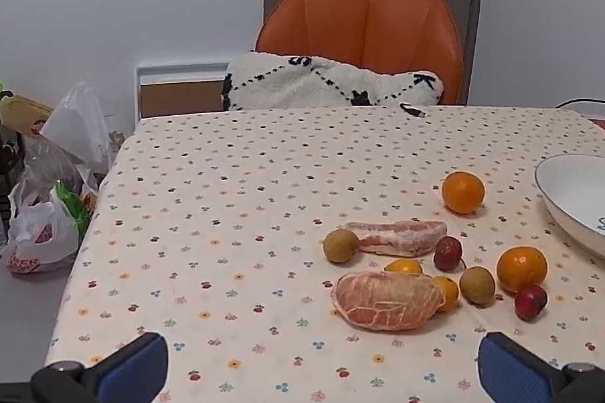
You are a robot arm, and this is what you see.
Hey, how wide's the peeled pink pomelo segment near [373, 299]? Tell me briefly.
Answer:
I'd say 3.7 cm.
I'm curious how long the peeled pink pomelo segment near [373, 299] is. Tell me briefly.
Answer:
close to 7.2 cm
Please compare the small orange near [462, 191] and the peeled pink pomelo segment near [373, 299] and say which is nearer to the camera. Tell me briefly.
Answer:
The peeled pink pomelo segment is closer to the camera.
